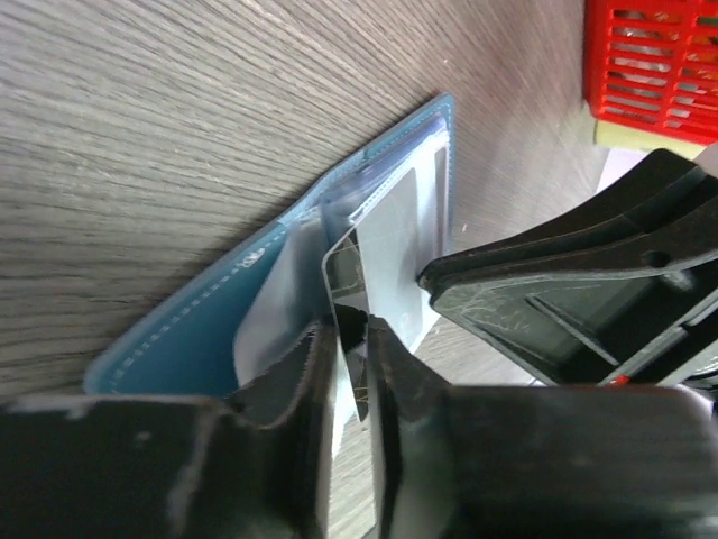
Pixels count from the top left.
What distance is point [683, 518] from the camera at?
Its depth is about 2.9cm.
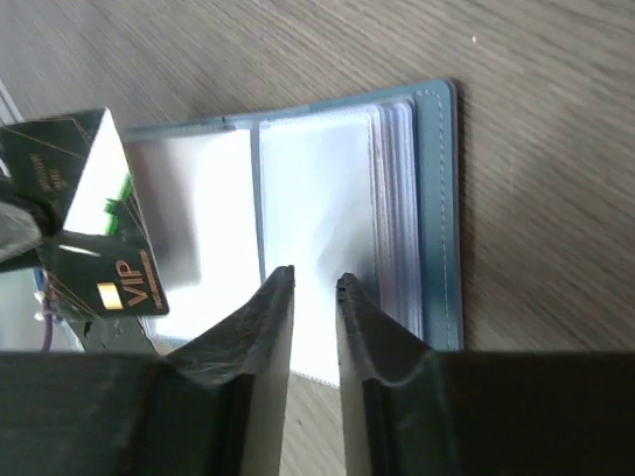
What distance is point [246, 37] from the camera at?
Its depth is about 18.9cm.
